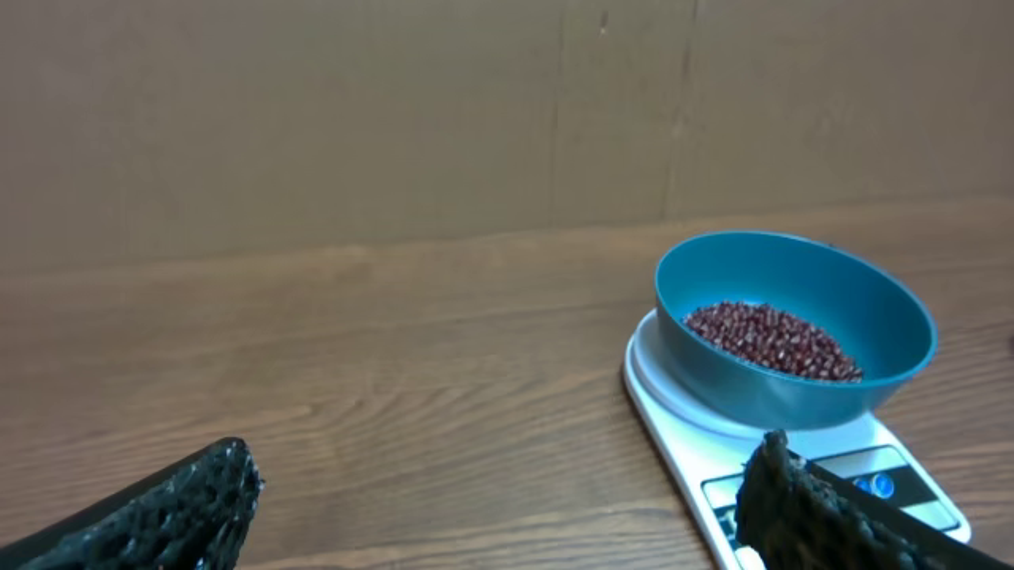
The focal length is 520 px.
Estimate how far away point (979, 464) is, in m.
0.345
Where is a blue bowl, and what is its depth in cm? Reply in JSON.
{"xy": [761, 391], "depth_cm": 29.3}
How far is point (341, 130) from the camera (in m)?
0.534
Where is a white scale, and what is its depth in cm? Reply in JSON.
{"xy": [682, 420], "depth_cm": 35.1}
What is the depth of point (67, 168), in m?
0.508
